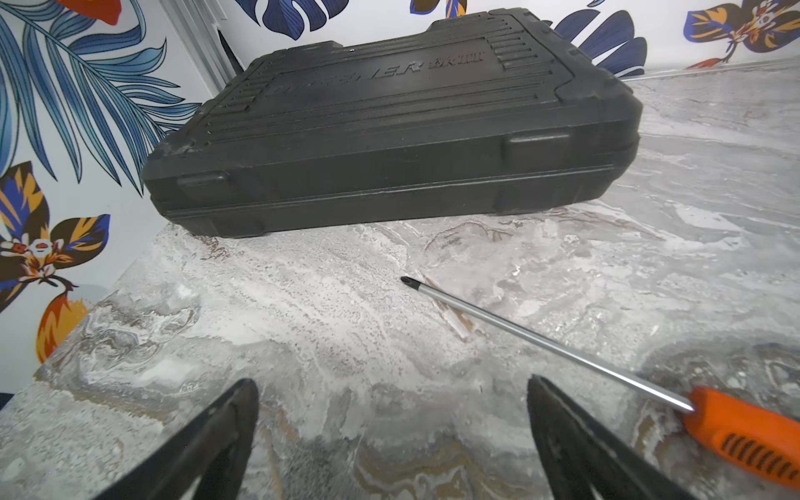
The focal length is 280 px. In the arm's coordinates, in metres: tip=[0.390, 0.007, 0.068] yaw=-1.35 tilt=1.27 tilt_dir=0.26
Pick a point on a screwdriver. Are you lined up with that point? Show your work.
Screwdriver: at (723, 426)
Going straight down, the gripper lands at: (411, 441)
Gap right in the picture ≈ 0.122 m
Gap up in the picture ≈ -0.004 m
Picture right, in the arm's axes = (cos(yaw), sin(yaw)) = (cos(-1.35), sin(-1.35)) = (0.219, -0.976)
Picture up, in the arm's axes = (-sin(yaw), cos(yaw)) = (0.976, 0.219)
Move = gap right × picture right + gap up × picture up = 0.122 × (0.219, -0.976) + (-0.004) × (0.976, 0.219) = (0.023, -0.120) m
New position = tip + move = (0.390, 0.007) + (0.023, -0.120) = (0.413, -0.113) m
Distance to move = √(0.023² + (-0.120)²) = 0.122 m
Lined up (within 0.02 m)? 0.122 ≥ 0.02, so no
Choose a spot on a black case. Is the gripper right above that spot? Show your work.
Black case: at (471, 117)
Going straight down, the gripper lands at: (411, 441)
Gap right in the picture ≈ 0.054 m
Gap up in the picture ≈ 0.150 m
Picture right, in the arm's axes = (cos(yaw), sin(yaw)) = (cos(-1.35), sin(-1.35)) = (0.219, -0.976)
Picture up, in the arm's axes = (-sin(yaw), cos(yaw)) = (0.976, 0.219)
Move = gap right × picture right + gap up × picture up = 0.054 × (0.219, -0.976) + 0.150 × (0.976, 0.219) = (0.158, -0.020) m
New position = tip + move = (0.390, 0.007) + (0.158, -0.020) = (0.548, -0.013) m
Distance to move = √(0.158² + (-0.020)²) = 0.159 m
Lined up (within 0.02 m)? 0.159 ≥ 0.02, so no
